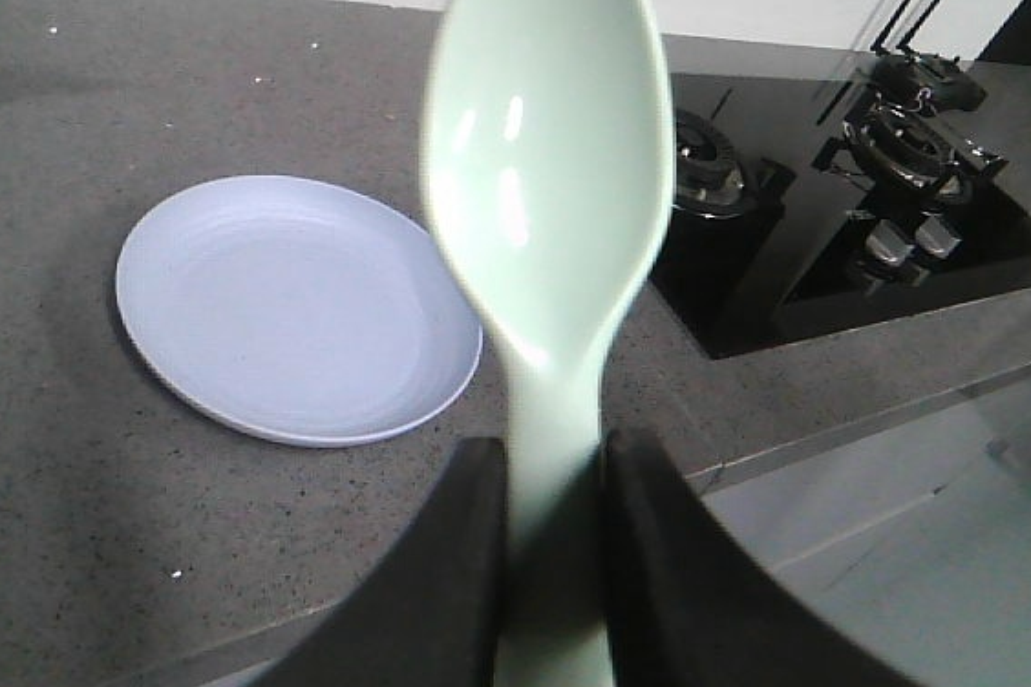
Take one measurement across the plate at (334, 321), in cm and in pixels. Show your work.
Physical span ≈ 21.7 cm
Edge pixels: (120, 260), (476, 362)
Apparent span = sqrt((476 - 120)^2 + (362 - 260)^2) = 370 px
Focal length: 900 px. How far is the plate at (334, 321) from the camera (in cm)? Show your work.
Depth = focal length * physical span / apparent span = 900 * 21.7 / 370 = 52.8 cm
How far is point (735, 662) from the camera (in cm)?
6.9
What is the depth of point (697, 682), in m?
0.07
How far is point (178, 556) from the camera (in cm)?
44.0
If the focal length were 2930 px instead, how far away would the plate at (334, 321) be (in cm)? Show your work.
Depth = focal length * physical span / apparent span = 2930 * 21.7 / 370 = 171.8 cm
